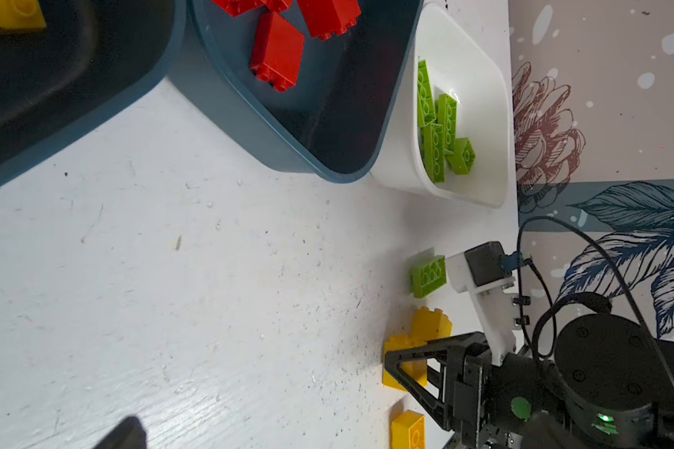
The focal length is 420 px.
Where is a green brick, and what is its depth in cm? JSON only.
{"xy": [445, 105], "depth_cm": 50.2}
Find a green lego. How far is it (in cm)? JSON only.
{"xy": [429, 275], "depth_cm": 46.8}
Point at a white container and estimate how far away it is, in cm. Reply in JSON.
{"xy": [462, 72], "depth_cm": 50.3}
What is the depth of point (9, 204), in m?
0.18
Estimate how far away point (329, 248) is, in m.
0.35
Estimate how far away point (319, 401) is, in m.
0.34
